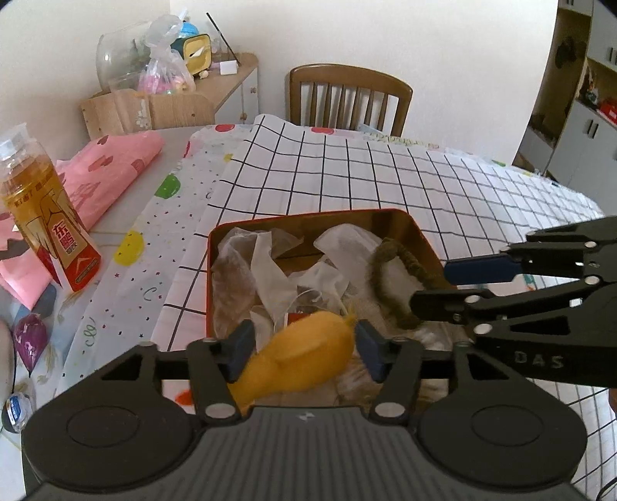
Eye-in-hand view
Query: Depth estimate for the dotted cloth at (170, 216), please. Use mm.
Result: 331 mm
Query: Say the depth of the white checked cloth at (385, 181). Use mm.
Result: 402 mm
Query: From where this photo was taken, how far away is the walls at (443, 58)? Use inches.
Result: 33.6 in
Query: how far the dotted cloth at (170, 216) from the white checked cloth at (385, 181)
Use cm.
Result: 30.1 cm
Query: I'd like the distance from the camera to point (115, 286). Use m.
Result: 0.254 m
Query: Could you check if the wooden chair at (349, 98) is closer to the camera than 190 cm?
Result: yes
